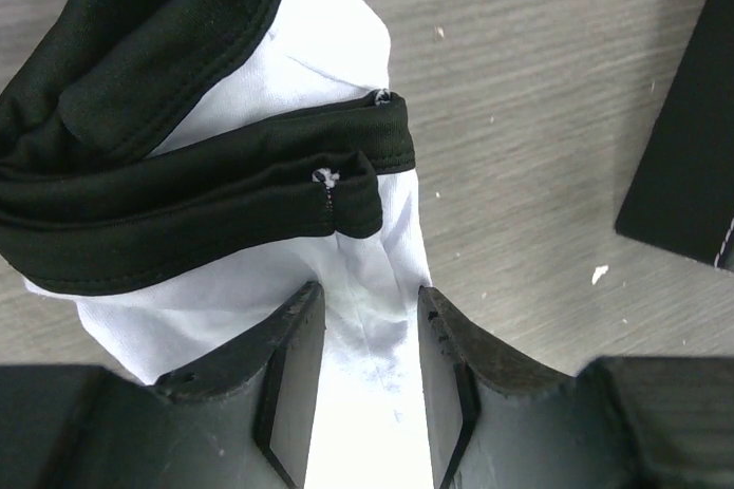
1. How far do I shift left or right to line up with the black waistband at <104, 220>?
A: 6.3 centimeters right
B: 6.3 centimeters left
B
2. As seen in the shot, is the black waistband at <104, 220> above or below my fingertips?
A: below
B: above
B
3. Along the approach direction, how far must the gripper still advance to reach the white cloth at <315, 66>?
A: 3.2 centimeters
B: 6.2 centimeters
A
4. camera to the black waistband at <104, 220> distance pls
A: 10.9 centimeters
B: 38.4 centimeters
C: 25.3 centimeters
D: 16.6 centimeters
A
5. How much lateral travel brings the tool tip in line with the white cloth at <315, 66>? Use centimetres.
1.4 centimeters left
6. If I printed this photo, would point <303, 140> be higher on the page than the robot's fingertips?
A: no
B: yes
B
